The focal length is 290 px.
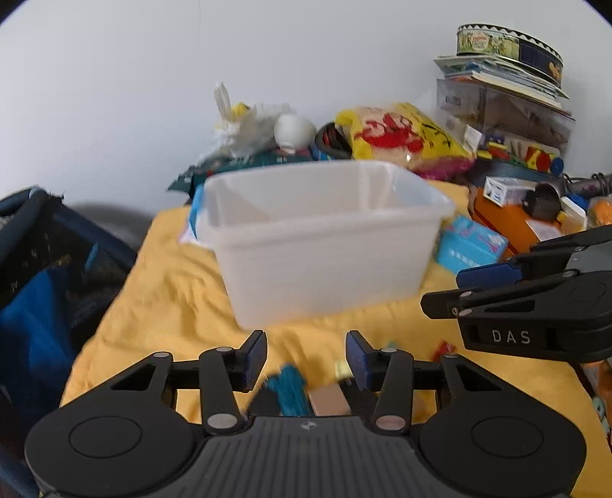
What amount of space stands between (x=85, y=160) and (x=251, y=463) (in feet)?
3.32

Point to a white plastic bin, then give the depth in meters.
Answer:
(325, 261), 0.284 meters

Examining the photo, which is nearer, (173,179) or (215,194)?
(215,194)

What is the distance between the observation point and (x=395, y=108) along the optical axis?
52.8cm

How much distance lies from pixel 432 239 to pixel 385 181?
0.14m

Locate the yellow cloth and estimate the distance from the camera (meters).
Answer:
[172,299], 0.346 meters

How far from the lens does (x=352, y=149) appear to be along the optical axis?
54.1 cm

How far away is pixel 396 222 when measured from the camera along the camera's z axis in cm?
27.0

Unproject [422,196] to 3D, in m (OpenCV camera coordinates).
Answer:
(0.147, -0.094, 0.328)

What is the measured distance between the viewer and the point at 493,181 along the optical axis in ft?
1.32

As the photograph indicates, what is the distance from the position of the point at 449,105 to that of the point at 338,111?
28.7cm

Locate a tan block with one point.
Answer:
(329, 400)

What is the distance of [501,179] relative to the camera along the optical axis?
417 millimetres

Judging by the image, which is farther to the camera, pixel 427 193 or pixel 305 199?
pixel 305 199

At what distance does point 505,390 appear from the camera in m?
0.06

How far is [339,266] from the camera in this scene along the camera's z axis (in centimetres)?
29.4

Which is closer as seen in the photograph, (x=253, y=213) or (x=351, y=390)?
(x=351, y=390)

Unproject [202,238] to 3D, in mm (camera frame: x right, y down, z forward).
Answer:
(-89, -29, 235)

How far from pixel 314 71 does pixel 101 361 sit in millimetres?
734

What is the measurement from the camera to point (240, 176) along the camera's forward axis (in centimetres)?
36.8

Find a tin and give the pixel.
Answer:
(509, 46)
